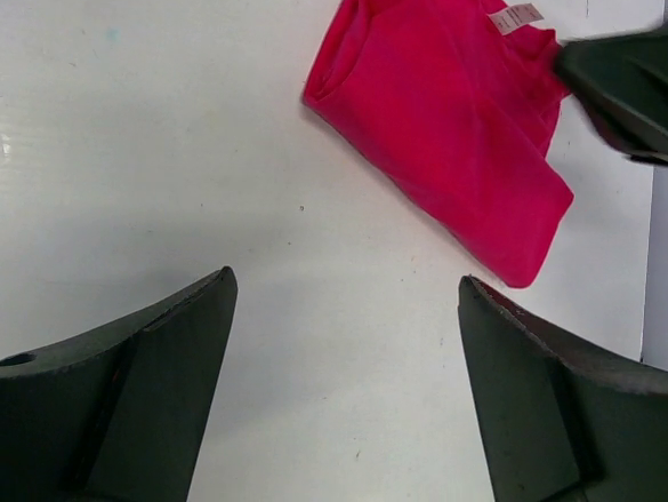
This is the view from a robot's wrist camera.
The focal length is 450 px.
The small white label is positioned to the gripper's right.
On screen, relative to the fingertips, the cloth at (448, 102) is higher.
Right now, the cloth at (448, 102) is 19.2 centimeters from the gripper tips.
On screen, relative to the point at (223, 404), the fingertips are higher.
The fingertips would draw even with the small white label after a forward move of 28.4 centimeters.
